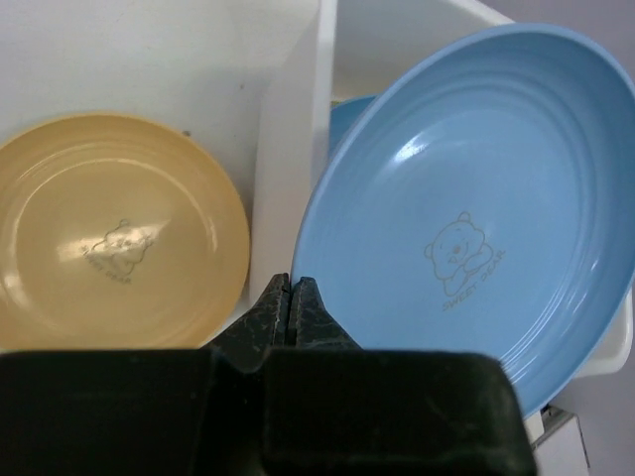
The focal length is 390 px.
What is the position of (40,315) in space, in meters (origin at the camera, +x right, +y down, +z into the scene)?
(-0.194, 0.053, 0.276)

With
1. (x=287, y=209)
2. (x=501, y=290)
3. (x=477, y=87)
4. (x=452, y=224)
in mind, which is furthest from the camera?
(x=287, y=209)

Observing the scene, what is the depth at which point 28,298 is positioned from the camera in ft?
0.895

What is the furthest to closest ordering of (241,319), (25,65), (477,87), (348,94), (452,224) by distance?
(348,94), (25,65), (452,224), (477,87), (241,319)

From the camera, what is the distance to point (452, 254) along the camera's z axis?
7.43 inches

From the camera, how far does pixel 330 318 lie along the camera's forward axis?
0.100 metres

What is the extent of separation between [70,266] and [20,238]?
37 millimetres

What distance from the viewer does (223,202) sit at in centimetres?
33.2

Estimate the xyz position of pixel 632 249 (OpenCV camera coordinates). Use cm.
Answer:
(17.3, 0.4, 20.6)

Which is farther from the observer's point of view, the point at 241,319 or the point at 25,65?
the point at 25,65

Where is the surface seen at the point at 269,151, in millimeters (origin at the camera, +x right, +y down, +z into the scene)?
(-31, -70, 301)

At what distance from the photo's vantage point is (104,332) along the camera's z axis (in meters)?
0.295

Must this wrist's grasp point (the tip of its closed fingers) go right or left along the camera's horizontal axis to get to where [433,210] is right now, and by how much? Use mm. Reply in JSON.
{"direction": "right", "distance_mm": 61}

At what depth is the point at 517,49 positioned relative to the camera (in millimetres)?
147

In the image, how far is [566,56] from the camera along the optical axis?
0.153 metres

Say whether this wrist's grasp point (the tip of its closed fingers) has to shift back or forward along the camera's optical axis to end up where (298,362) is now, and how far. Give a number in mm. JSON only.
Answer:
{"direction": "back", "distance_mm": 116}

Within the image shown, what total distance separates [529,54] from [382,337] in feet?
0.443

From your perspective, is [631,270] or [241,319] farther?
[631,270]

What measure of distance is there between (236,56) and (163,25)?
67 millimetres

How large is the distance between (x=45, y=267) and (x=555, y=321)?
339 millimetres

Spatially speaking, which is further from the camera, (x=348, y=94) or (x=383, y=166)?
(x=348, y=94)

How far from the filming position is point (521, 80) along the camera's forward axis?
162 mm

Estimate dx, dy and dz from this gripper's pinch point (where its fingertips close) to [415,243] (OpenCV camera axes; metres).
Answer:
(0.054, -0.016, 0.030)

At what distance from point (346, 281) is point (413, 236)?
3.7 centimetres

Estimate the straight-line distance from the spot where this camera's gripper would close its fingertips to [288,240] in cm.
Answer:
10.1

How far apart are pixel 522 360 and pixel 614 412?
46.1cm

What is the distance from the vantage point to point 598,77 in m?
0.162
